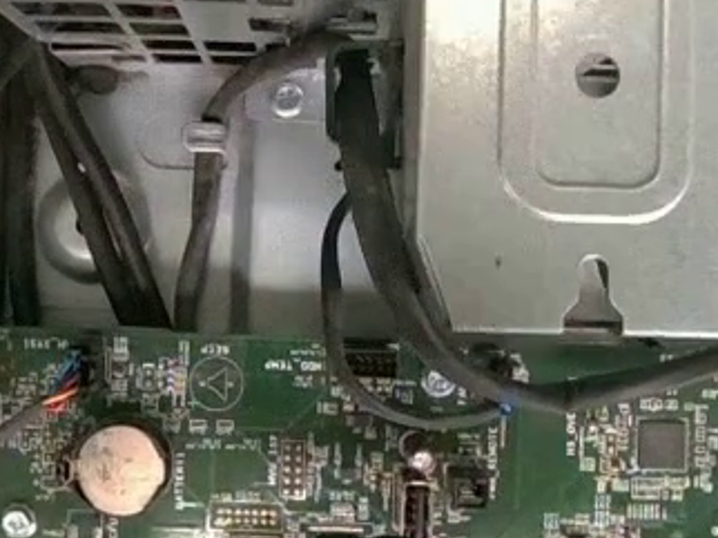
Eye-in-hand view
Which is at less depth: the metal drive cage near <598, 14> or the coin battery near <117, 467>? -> The metal drive cage
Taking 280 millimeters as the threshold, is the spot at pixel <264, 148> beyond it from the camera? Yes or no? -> No
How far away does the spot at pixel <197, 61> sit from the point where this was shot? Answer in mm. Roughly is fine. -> Approximately 202 millimeters
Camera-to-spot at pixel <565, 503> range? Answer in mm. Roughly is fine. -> Approximately 208 millimeters
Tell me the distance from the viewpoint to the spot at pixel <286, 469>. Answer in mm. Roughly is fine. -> Approximately 203 millimeters
